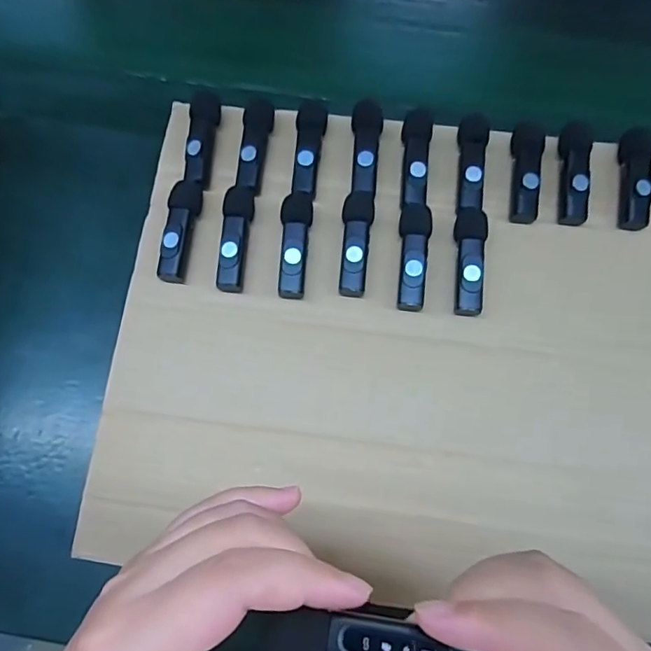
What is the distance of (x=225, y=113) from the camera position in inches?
13.90

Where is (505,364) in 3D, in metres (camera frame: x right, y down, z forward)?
(0.106, 0.024, 0.309)

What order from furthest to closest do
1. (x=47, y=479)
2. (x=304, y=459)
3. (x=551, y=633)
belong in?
(x=47, y=479) → (x=304, y=459) → (x=551, y=633)

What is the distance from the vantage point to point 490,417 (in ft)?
0.98

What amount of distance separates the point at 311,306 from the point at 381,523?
0.13 meters

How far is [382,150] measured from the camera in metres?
0.34

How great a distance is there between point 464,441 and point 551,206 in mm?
159

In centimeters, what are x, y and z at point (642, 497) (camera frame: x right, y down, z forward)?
(17.2, 9.4, 28.2)

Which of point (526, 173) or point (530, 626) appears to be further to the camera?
point (526, 173)

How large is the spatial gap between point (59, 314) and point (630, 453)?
37.1cm

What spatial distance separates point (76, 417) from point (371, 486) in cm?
20.2

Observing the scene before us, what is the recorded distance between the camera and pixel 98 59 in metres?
0.74

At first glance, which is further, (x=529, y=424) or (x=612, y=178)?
(x=612, y=178)

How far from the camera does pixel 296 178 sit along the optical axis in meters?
0.33

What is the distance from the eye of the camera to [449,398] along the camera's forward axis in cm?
30.4

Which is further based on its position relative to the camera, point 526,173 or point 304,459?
point 526,173

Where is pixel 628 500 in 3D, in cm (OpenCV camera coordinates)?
(16.5, 9.6, 28.2)

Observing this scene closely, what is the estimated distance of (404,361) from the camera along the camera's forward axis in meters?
0.31

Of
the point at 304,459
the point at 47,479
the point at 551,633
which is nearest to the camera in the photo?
the point at 551,633

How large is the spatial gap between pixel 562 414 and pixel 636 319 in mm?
76

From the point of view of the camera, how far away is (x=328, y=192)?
0.34m

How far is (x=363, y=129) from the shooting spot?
13.43 inches

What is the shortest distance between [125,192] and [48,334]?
0.12 m
